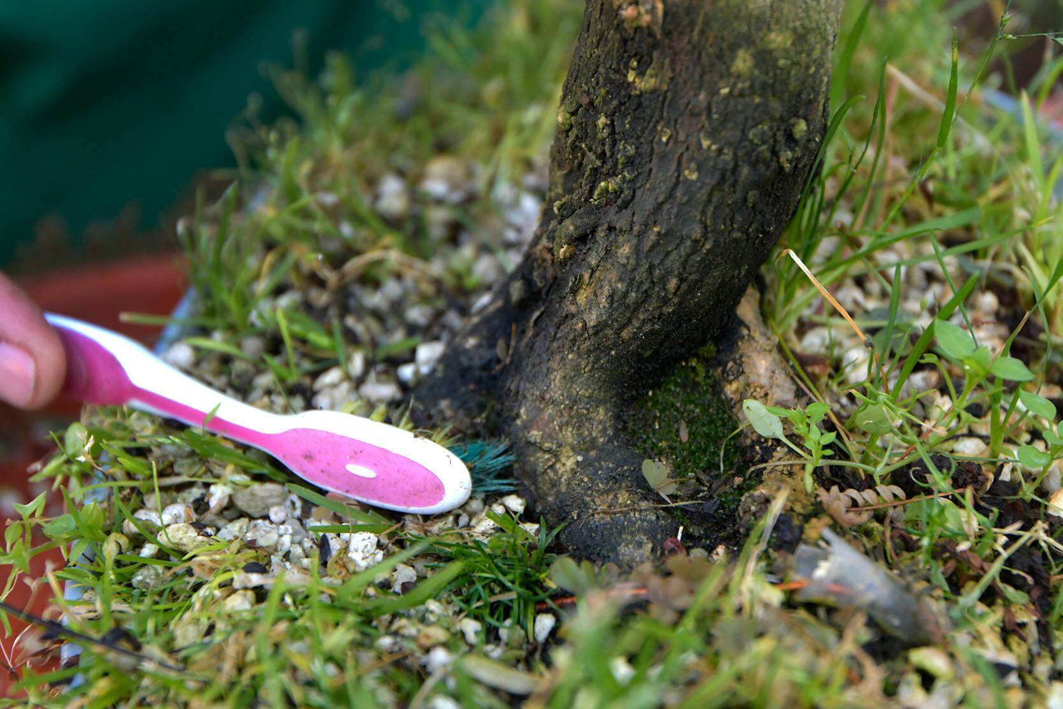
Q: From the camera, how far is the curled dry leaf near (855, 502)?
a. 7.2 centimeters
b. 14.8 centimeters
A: b
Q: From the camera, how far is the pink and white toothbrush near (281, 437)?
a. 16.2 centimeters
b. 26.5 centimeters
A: a
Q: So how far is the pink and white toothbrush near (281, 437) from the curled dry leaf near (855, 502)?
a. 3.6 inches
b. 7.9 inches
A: a
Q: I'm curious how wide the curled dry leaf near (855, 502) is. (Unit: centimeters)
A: 0.5 centimeters
